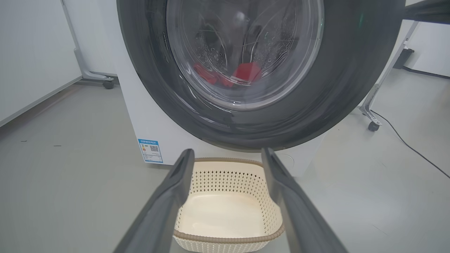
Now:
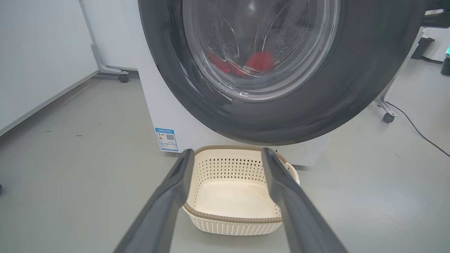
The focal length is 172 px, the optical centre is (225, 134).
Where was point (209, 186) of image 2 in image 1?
[195, 200]
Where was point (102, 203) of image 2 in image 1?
[78, 221]
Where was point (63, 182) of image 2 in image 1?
[36, 197]
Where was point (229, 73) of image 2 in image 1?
[215, 83]
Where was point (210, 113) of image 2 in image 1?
[195, 124]
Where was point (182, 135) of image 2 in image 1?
[167, 146]
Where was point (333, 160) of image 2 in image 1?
[321, 170]
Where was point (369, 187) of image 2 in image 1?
[358, 197]
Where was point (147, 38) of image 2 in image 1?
[128, 45]
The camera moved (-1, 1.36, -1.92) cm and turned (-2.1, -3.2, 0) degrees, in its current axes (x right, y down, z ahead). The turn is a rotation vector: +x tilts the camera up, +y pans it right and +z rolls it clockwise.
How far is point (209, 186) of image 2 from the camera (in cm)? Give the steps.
Match in image 1: (195, 200)
Lens distortion: small
Corrected for the turn = (195, 200) rotated by (2.1, 3.2, 0) degrees = (205, 192)
Shift in y = 192 - 186 = 6 px, too small to triangulate
Estimated depth ≈ 53.8 cm
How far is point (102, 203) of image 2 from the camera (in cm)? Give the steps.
Match in image 1: (78, 221)
Lens distortion: too large to triangulate
Estimated depth ≈ 48.3 cm
